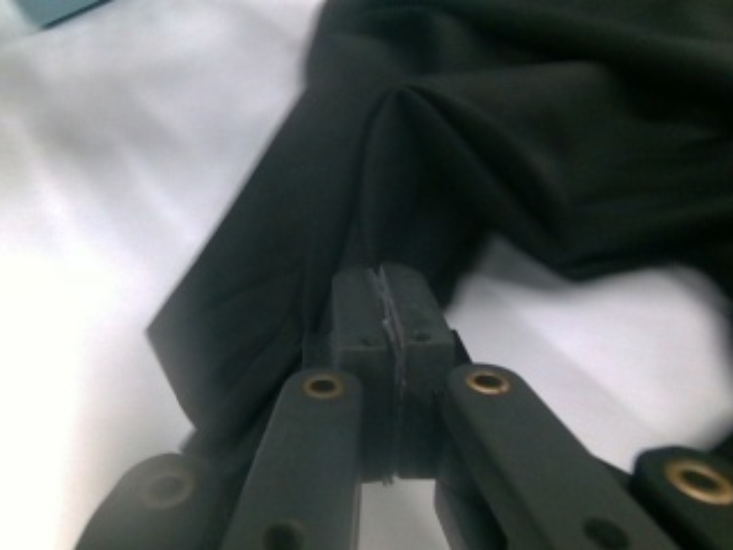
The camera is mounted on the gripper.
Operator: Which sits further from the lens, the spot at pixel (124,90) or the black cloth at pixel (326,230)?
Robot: the spot at pixel (124,90)
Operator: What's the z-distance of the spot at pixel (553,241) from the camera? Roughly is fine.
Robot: approximately 12 cm
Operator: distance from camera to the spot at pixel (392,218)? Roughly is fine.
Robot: approximately 13 cm
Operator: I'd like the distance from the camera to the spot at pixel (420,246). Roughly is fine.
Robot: approximately 13 cm
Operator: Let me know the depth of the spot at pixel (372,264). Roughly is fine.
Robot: approximately 12 cm
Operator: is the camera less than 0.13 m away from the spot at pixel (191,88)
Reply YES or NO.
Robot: NO
